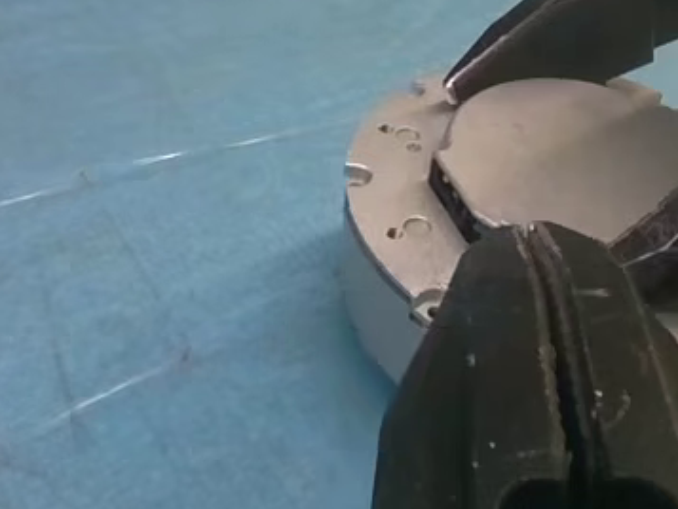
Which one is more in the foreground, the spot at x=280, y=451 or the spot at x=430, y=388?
the spot at x=430, y=388
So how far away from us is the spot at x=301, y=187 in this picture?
approx. 0.208 m
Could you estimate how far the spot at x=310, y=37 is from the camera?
approx. 0.275 m
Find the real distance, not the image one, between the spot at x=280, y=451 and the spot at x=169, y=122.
approx. 0.120 m
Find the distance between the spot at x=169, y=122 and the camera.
approx. 0.232 m
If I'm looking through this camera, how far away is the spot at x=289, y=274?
approx. 0.183 m
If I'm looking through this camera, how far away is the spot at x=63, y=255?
approx. 0.189 m
